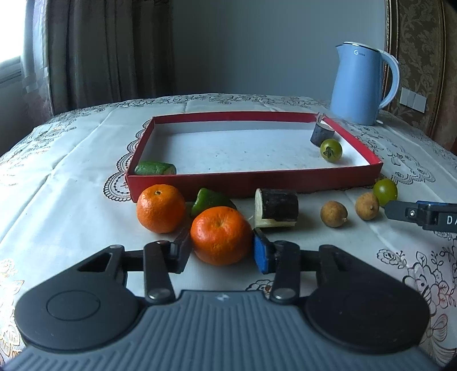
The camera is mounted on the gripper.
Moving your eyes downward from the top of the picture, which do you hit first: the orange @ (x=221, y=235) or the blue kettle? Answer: the blue kettle
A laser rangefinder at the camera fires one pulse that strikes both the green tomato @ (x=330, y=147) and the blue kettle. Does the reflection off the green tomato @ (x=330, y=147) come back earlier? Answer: yes
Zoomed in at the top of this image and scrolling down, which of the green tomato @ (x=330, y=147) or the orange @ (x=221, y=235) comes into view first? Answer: the green tomato
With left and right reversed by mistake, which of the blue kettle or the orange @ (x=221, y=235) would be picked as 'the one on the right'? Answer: the orange
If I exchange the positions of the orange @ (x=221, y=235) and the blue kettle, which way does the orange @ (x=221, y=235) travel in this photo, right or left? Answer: right
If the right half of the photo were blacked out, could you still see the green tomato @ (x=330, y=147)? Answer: no
